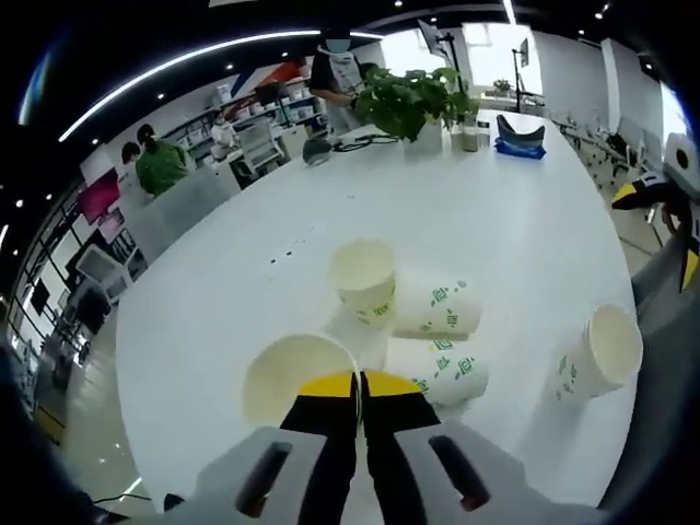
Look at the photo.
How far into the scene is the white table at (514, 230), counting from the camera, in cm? 31.8 cm
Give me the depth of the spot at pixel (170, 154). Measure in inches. 55.2 in
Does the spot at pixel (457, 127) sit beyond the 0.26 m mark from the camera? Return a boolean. true
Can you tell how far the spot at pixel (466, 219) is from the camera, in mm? 368 mm
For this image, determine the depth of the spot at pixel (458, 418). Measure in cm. 16.2 cm
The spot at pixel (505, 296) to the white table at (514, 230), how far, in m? 0.148 m
